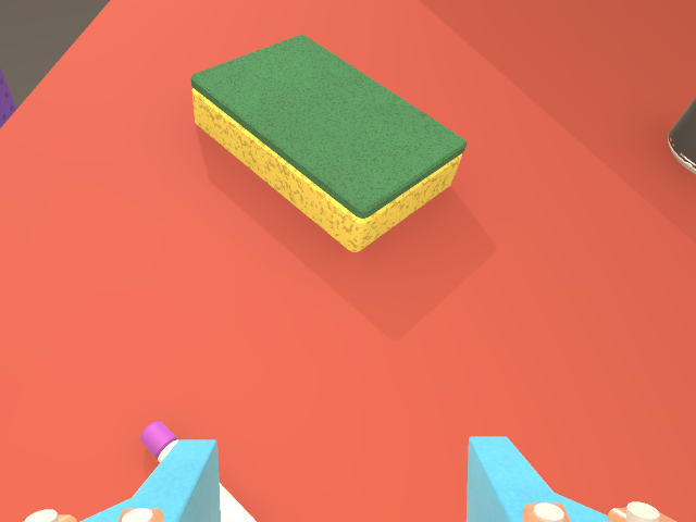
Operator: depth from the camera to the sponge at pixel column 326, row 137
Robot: 23.6 cm
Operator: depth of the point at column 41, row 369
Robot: 18.1 cm
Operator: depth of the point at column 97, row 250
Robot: 21.5 cm
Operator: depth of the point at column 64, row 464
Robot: 16.3 cm
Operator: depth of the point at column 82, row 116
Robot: 26.4 cm
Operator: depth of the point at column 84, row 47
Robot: 30.2 cm
